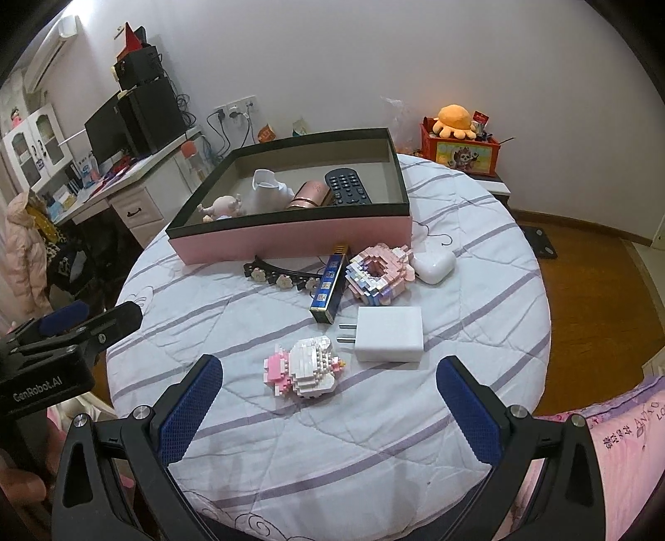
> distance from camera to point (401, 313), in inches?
Approximately 7.3 inches
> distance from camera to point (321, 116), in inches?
Approximately 40.1 inches
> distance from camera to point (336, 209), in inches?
Approximately 8.9 inches
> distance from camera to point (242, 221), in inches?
Approximately 9.7 inches
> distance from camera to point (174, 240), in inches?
Approximately 10.8 inches
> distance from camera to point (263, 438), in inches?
Approximately 6.2 inches
